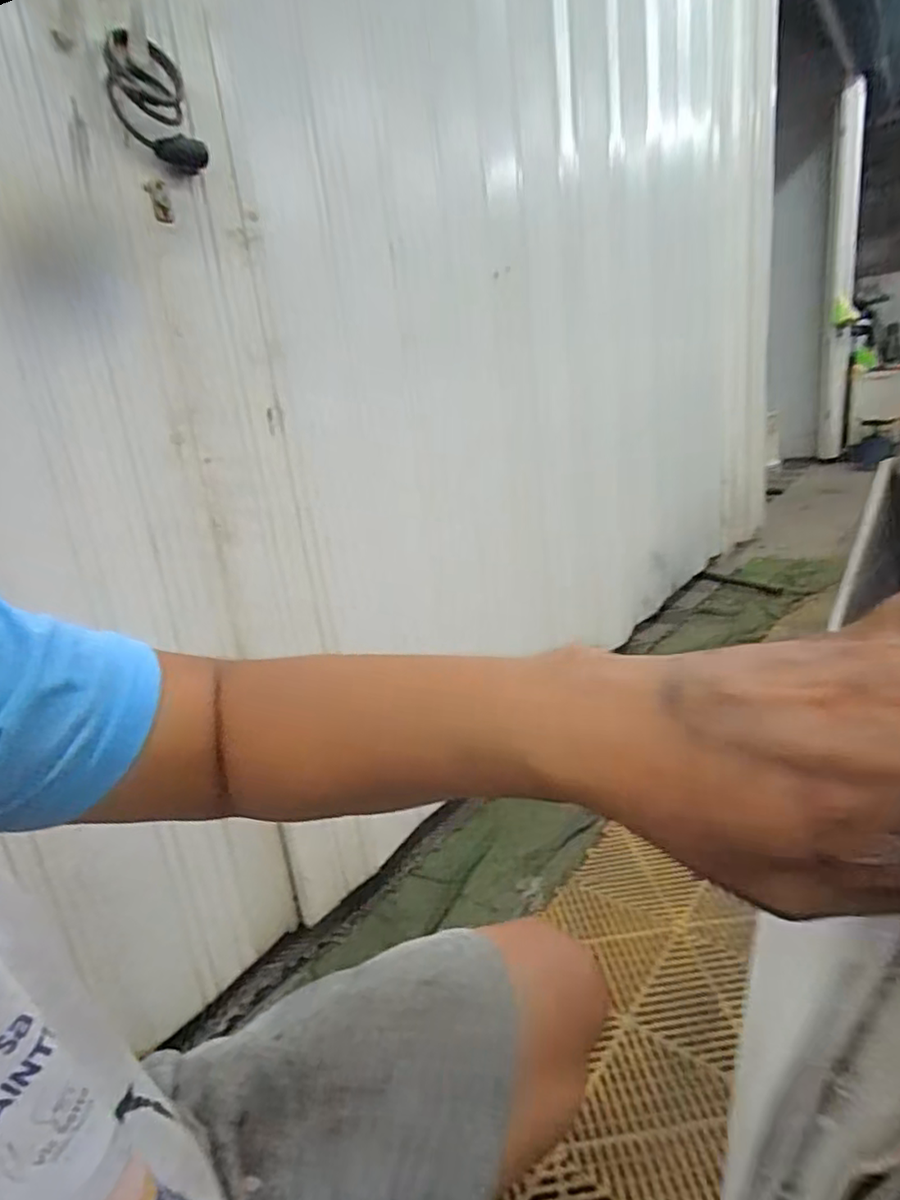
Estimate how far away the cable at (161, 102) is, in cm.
70.8
